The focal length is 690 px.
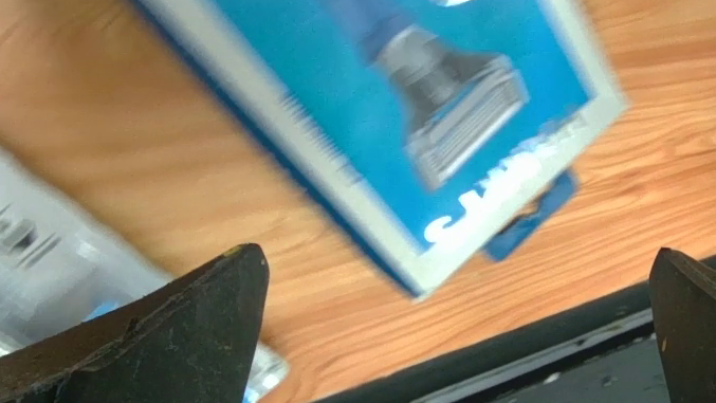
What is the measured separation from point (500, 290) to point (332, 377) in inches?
3.40

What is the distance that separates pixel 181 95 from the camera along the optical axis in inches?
9.37

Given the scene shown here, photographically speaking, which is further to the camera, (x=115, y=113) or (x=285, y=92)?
(x=115, y=113)

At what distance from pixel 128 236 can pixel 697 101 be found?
0.862 feet

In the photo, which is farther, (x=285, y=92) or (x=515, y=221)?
(x=515, y=221)

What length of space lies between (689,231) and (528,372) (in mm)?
117

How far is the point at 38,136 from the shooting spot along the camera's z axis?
22.9cm

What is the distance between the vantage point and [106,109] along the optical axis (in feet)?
0.76

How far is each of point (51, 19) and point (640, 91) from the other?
23.8 cm

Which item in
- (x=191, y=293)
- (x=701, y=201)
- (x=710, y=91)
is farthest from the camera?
(x=701, y=201)

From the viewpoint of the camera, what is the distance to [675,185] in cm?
33.7

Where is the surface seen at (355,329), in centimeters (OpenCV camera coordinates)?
(0.0, 5.5, 30.1)

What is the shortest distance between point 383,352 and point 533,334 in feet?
0.28

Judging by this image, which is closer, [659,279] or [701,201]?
[659,279]

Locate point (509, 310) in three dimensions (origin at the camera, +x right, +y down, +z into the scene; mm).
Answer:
(74, 53, 328)

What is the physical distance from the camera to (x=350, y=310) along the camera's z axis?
0.30 meters

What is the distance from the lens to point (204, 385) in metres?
0.12

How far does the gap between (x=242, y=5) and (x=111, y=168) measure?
0.08m

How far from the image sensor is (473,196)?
0.828 ft

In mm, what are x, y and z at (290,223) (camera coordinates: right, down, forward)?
(-25, 8, 270)

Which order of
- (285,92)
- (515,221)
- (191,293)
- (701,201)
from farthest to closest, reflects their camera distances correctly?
1. (701,201)
2. (515,221)
3. (285,92)
4. (191,293)

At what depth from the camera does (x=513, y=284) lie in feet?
1.06

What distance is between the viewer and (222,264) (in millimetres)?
133
